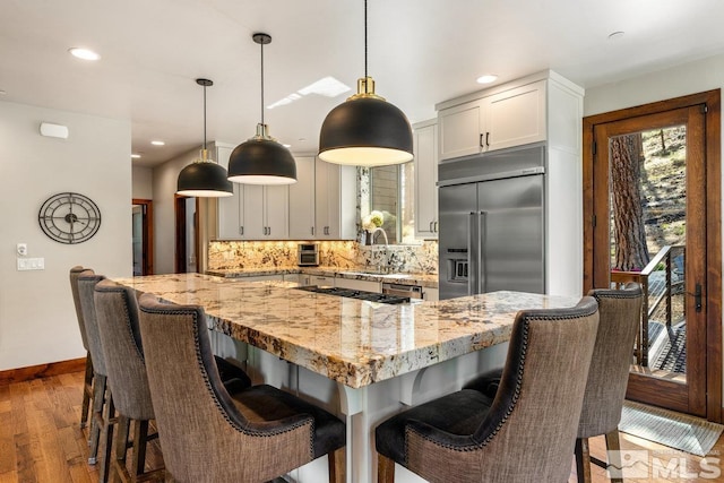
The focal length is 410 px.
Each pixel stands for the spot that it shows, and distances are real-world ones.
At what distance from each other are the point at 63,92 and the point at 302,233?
10.4 ft

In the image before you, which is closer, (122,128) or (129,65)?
(129,65)

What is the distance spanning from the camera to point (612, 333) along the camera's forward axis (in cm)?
145

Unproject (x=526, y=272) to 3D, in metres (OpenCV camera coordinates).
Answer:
(1.31, 0.24, 3.31)

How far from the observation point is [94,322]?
6.96 ft

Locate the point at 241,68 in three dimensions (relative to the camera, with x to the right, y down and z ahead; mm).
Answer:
(-906, -1302, 3121)

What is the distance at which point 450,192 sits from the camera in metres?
3.87

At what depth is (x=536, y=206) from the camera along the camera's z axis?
127 inches

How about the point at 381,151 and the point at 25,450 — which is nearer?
the point at 381,151

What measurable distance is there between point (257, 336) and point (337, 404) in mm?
389

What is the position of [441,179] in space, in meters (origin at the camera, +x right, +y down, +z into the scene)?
(0.76, -0.59, 3.95)

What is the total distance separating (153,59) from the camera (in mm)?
2969

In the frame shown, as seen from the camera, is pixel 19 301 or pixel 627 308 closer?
pixel 627 308

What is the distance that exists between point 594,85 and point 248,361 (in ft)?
11.2

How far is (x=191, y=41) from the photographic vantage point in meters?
2.70

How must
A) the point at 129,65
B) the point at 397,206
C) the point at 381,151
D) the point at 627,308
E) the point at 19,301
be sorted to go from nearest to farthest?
the point at 627,308 < the point at 381,151 < the point at 129,65 < the point at 19,301 < the point at 397,206

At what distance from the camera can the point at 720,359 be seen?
2.92 metres

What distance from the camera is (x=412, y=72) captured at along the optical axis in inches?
127

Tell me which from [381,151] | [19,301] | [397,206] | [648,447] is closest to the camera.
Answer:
[381,151]

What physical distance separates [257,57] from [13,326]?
349 centimetres

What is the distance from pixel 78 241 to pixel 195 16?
303 cm

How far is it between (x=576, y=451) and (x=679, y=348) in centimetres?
227

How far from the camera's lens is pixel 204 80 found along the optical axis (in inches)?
132
